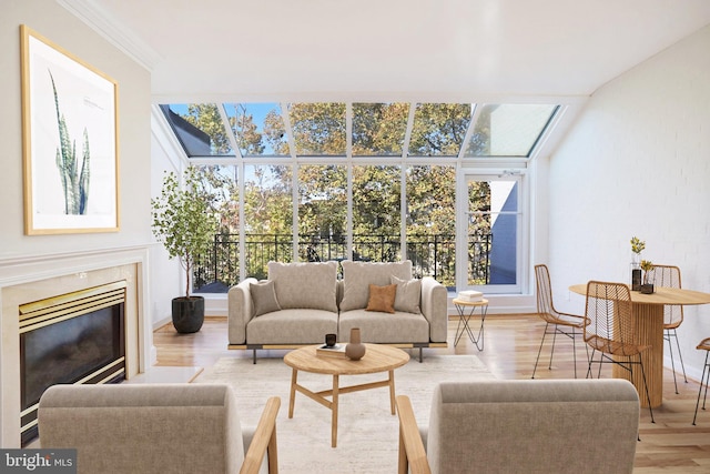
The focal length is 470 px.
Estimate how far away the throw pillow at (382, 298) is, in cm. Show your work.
Edges: (367, 298), (395, 298)
Actual size ≈ 28.0 cm
Apparent size = 395 - 367 = 28 px
Distance = focal length * actual size / apparent size = 470 * 28.0 / 28 = 470.0 cm
